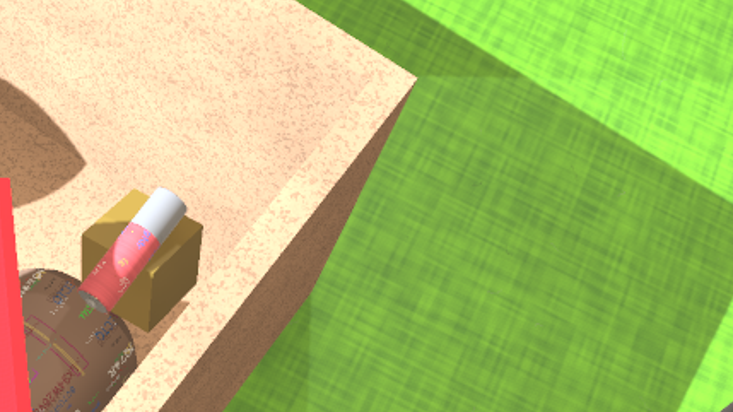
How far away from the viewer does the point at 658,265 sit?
628mm

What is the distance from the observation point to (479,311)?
0.586 m

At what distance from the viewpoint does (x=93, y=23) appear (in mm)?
483

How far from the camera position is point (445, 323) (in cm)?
57.8

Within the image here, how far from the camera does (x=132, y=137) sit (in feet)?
1.736

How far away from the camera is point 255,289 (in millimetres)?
372

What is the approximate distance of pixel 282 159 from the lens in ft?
1.579

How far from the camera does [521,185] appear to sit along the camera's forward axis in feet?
2.074
